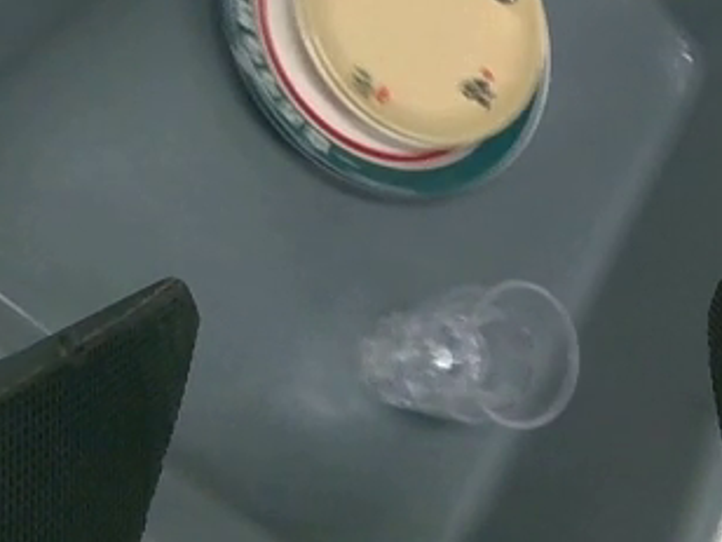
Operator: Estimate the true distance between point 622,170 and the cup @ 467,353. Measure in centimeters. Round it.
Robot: Approximately 23 cm.
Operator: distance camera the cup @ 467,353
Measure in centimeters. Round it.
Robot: Approximately 43 cm.
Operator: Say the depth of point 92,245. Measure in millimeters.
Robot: Approximately 428 mm.
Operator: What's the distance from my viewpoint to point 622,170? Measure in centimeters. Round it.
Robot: Approximately 60 cm.
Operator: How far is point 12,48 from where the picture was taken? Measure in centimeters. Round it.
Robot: Approximately 36 cm.
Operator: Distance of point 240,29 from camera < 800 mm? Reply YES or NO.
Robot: YES.
